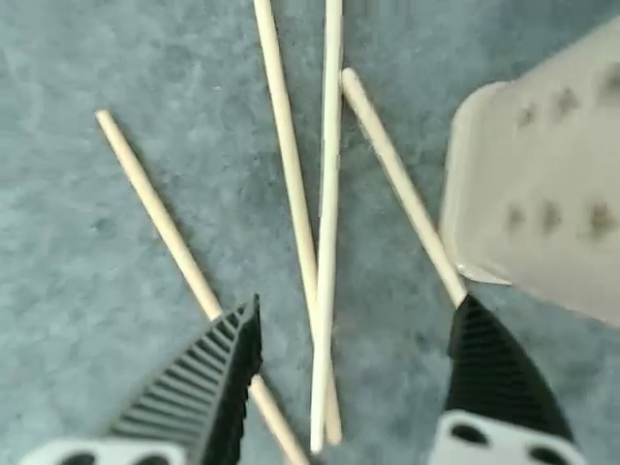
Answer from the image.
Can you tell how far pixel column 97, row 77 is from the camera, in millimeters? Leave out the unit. 160
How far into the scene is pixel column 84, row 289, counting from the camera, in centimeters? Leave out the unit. 16.2
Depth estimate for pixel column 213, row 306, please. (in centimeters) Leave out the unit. 16.2
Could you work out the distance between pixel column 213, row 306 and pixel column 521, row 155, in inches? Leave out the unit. 4.4
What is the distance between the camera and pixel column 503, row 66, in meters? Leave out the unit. 0.166
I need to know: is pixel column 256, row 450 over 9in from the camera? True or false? false
